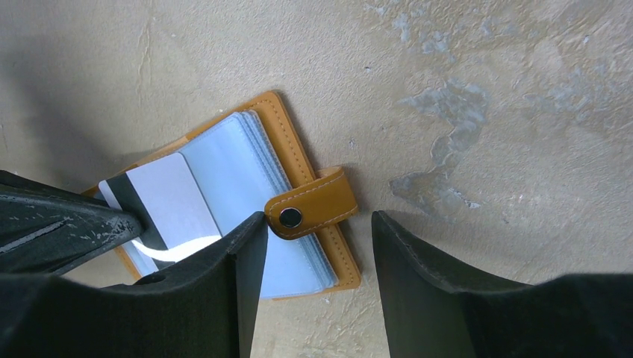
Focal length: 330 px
Operator: Report the point-to-point distance between the surface at (319,327) and the surface at (416,82). Give it in centimetres.
Robot: 14.4
Operator: Report the point-to-point distance between the surface at (160,123) and the surface at (396,341). Give it in centimetres.
Robot: 15.6
Operator: Report the point-to-point distance between the surface at (225,21) and the surface at (372,304). Give it in centimetres.
Robot: 15.5
Operator: how far away is the surface at (416,82) from the camera in this shot
Give it in centimetres.
Robot: 12.5
Operator: Depth of the surface at (160,123) from the viewer? Give it in centimetres.
Robot: 17.3
Operator: Say how much deeper the surface at (225,21) sits than the surface at (396,341). Give it in centimetres.
Robot: 4.0
